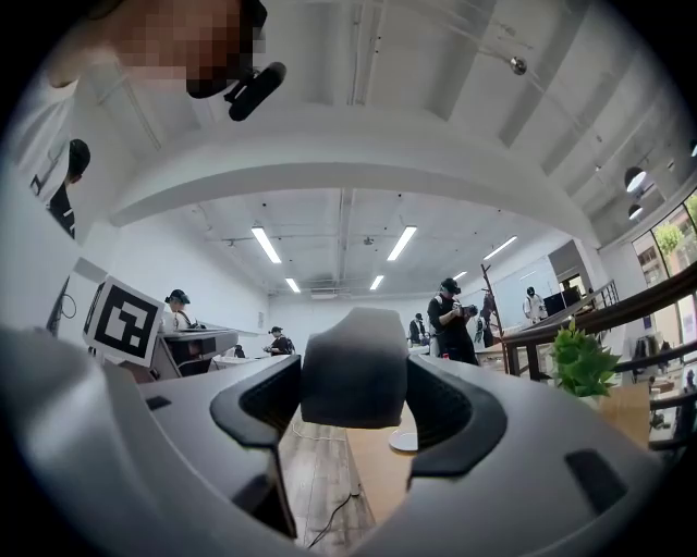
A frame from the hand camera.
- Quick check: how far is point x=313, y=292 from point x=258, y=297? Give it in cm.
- 205.9 centimetres
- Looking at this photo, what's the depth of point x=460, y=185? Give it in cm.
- 112.0 centimetres
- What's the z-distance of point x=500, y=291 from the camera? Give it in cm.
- 465.9 centimetres
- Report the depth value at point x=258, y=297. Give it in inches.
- 216.1 inches
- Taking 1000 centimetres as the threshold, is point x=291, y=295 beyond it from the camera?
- Nope
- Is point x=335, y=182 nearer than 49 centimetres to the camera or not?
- Nope
